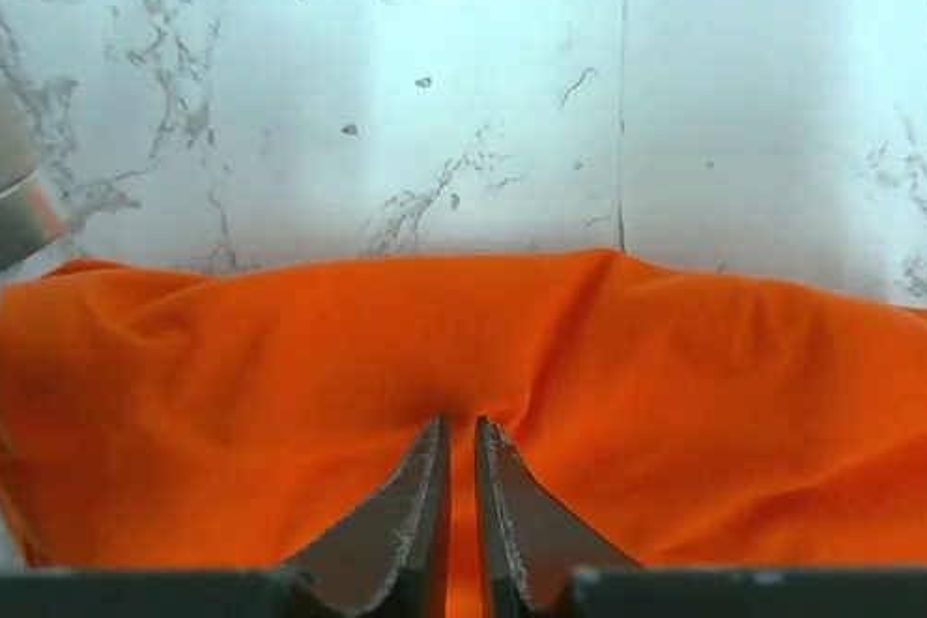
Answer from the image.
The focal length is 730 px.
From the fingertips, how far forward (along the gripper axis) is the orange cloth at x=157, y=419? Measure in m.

0.008 m

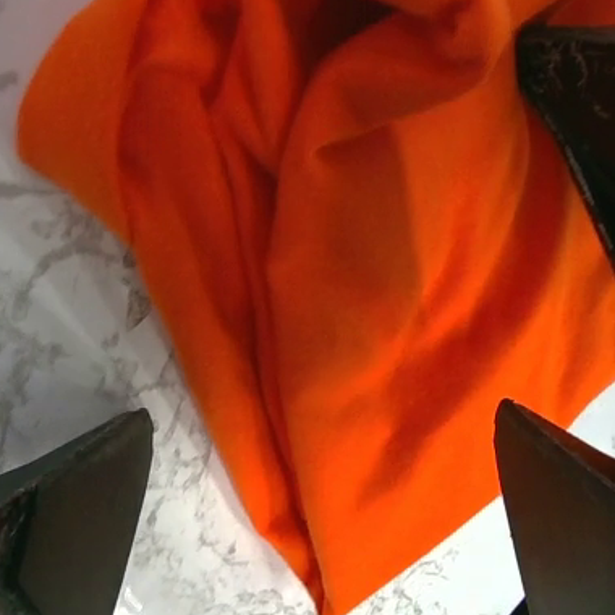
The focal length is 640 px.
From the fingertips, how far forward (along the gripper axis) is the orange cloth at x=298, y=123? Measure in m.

0.015 m

